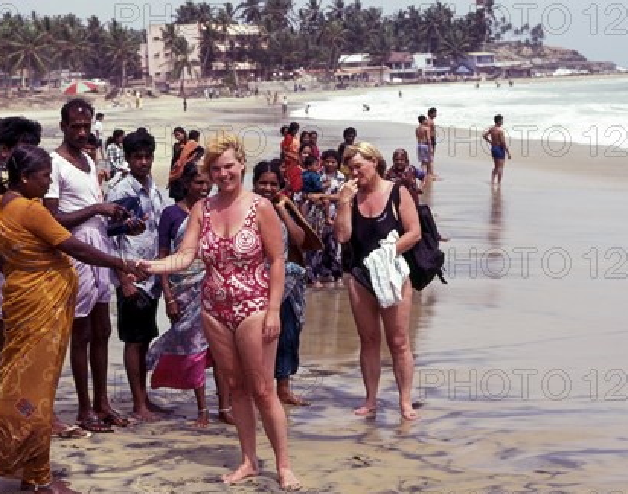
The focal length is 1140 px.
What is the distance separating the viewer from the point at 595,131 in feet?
134

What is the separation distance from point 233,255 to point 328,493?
1.23 m

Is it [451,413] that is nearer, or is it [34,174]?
[34,174]

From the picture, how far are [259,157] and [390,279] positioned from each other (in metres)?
21.7

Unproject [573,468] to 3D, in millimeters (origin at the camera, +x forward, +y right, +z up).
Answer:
(5870, 1322, -1130)

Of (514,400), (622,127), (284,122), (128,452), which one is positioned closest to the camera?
(128,452)

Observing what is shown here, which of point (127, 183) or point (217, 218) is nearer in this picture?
point (217, 218)

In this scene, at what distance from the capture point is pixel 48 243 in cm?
509

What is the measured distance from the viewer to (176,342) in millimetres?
6581

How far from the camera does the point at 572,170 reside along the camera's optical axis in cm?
2555

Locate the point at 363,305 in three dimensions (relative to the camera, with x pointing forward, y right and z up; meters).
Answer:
(6.85, 0.30, -0.35)

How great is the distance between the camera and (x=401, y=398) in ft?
22.6

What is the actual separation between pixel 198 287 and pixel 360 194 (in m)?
1.14

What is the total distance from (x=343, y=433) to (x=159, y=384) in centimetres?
110

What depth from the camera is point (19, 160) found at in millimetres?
5115

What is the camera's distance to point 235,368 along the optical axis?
5.48m

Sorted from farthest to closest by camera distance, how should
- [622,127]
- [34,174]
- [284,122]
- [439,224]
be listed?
[284,122]
[622,127]
[439,224]
[34,174]

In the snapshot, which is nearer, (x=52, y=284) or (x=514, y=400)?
(x=52, y=284)

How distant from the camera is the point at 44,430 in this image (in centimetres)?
521

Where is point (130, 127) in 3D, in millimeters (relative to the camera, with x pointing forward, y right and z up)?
(47976, -7793, 5080)

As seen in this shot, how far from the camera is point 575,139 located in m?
38.1

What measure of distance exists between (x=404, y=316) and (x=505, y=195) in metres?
13.8

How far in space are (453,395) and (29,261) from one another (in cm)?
329
